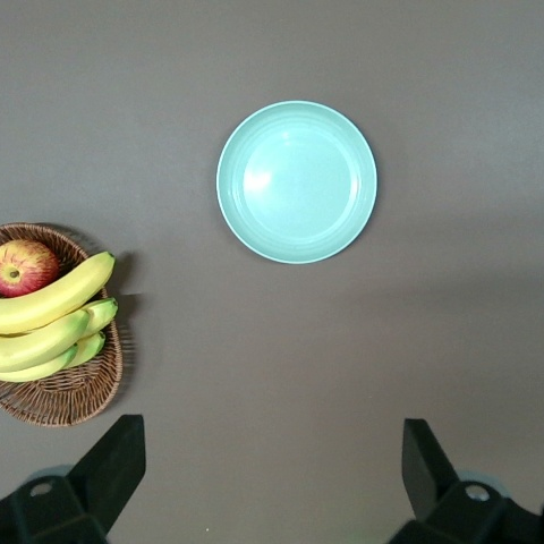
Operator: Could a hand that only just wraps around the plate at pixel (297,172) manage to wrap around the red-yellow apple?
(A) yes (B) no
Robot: (A) yes
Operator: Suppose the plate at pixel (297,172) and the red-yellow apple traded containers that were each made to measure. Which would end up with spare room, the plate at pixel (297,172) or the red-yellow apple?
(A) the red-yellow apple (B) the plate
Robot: (A) the red-yellow apple
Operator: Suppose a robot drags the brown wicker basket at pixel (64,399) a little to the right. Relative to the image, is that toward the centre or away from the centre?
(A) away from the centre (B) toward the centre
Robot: (B) toward the centre
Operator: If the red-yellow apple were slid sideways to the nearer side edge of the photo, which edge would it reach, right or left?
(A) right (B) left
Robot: (B) left
